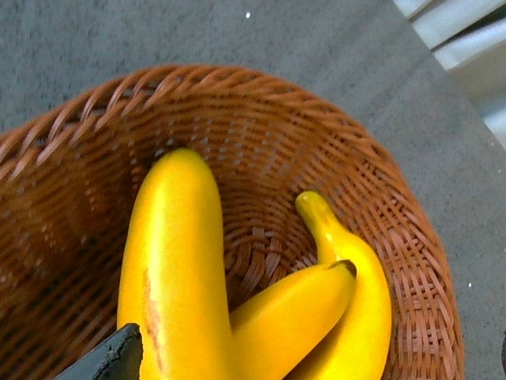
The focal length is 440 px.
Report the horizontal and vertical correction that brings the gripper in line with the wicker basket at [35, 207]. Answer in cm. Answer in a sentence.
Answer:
Depth aside, aligning with the wicker basket at [35, 207] needs a move of 9.7 cm to the left and 0.3 cm up.
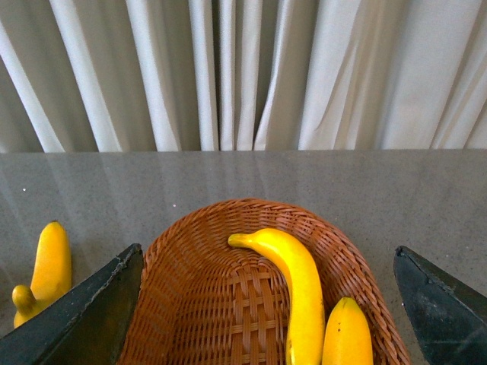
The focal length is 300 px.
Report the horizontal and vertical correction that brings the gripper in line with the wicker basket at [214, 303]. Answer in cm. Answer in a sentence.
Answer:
Depth aside, aligning with the wicker basket at [214, 303] needs a move of 4.0 cm to the left and 20.2 cm down.
